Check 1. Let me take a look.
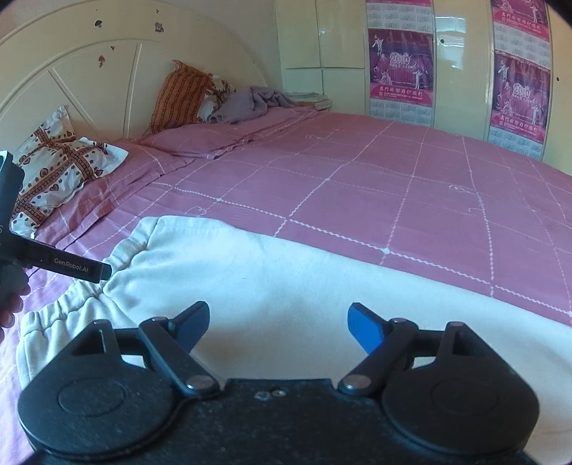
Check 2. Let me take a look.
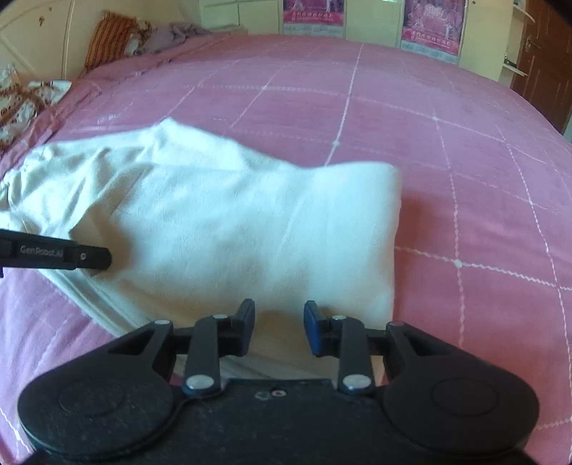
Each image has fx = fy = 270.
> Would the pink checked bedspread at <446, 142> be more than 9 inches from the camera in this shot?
yes
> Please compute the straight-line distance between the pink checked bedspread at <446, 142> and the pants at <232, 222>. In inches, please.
12.9 inches
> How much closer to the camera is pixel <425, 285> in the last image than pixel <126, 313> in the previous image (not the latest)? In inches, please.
3.6 inches
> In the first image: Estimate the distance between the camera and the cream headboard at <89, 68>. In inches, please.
23.1 inches
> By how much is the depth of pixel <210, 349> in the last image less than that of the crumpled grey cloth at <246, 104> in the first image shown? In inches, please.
35.9 inches
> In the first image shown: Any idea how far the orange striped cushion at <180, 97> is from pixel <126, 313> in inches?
35.2 inches
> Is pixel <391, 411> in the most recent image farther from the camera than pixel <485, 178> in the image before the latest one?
no
